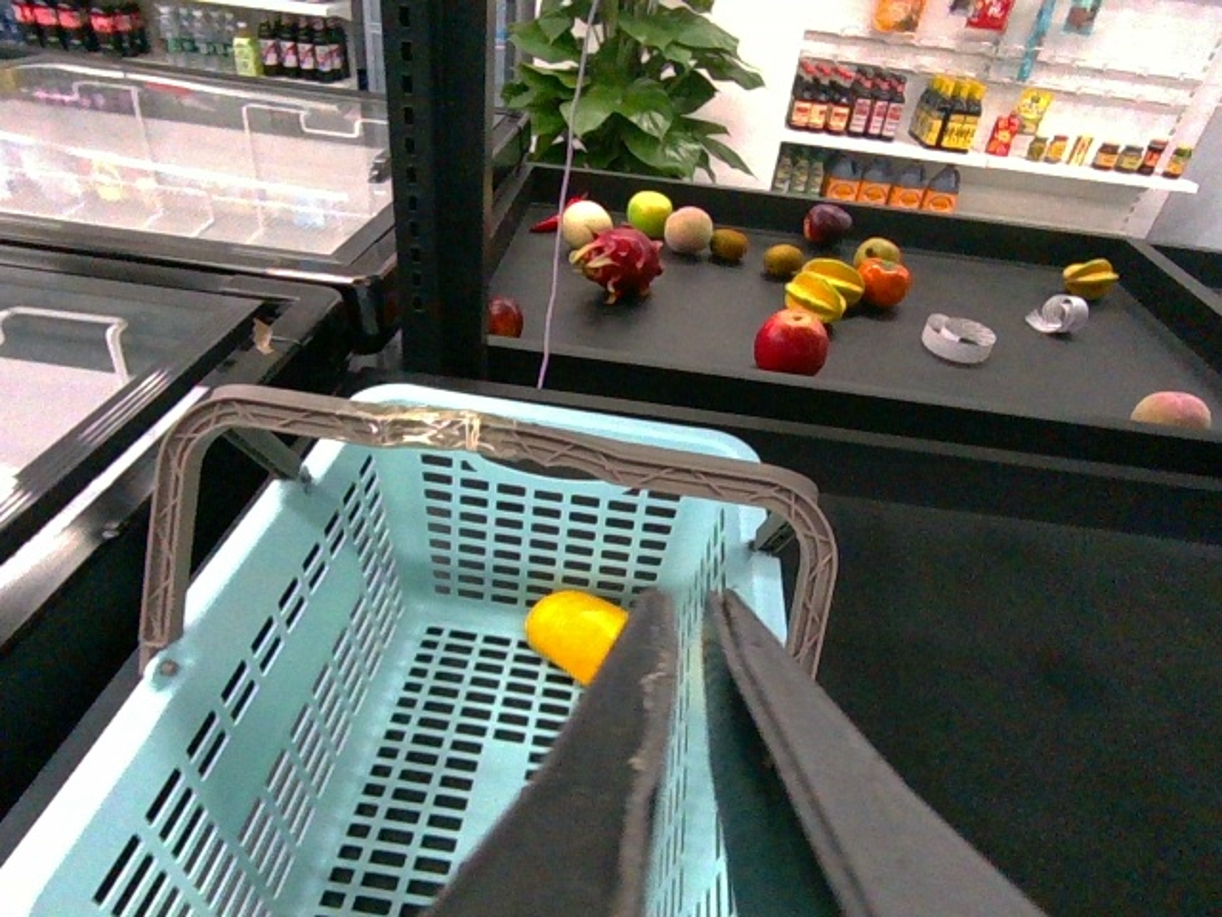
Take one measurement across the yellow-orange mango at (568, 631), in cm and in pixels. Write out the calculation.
Real span ~ 6.0 cm
Opposite edges: (550, 663), (592, 594)
Span in the image = sqrt((592 - 550)**2 + (663 - 594)**2) = 81 px
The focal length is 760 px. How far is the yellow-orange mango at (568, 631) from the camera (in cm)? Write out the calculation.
Depth = focal length * real span / span in the image = 760 * 6.0 / 81 = 56.3 cm
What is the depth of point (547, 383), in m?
0.893
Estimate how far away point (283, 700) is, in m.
0.421
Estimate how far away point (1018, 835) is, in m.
0.529
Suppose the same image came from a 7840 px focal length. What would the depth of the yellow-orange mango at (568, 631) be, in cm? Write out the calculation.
Depth = focal length * real span / span in the image = 7840 * 6.0 / 81 = 580.7 cm
